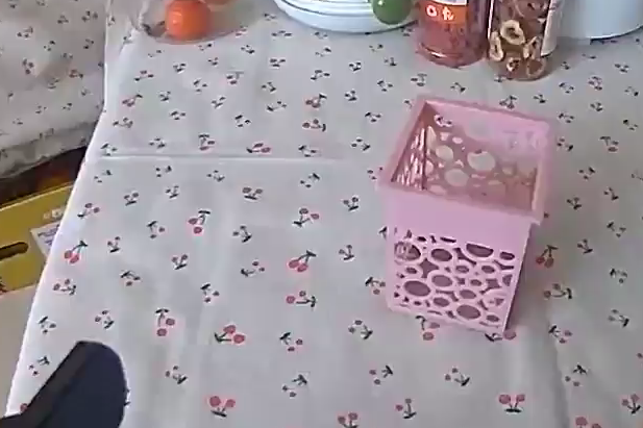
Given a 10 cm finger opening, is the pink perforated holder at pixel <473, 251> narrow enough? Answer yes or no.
Yes.

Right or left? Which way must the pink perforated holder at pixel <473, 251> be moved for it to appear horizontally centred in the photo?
Left.

